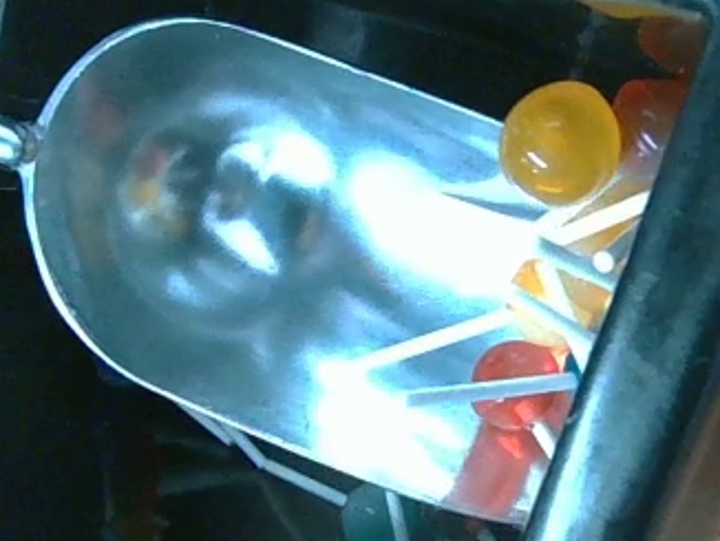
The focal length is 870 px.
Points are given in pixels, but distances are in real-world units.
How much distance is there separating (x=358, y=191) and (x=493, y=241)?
2.4 centimetres

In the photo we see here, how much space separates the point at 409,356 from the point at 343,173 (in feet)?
0.101

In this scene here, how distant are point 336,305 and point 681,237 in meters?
0.081

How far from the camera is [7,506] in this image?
0.167 metres

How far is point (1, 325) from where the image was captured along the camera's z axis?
20.3cm

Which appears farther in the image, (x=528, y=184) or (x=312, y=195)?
(x=312, y=195)

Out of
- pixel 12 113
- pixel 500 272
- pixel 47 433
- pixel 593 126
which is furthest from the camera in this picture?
pixel 47 433

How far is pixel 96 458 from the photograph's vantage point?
189 millimetres

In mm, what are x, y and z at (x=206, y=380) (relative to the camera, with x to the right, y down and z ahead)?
(-25, 19, 148)

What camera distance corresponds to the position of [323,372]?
142 mm

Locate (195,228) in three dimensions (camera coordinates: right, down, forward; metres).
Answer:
(-0.026, -0.007, 0.148)

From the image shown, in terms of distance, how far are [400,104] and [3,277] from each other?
110mm

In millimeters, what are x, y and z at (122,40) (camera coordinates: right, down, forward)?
(-34, -33, 135)

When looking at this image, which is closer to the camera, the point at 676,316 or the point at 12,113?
the point at 676,316

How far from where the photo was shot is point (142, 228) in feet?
0.482

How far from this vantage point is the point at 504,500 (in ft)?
0.421

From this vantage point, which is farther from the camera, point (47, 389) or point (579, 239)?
point (47, 389)

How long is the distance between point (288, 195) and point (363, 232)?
0.047 feet

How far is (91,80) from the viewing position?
0.447 ft

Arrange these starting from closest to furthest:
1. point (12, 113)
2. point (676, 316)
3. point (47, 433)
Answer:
point (676, 316)
point (12, 113)
point (47, 433)

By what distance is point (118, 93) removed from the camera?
13.9 centimetres

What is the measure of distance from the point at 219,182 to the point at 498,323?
5.1cm

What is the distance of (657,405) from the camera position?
0.219 ft
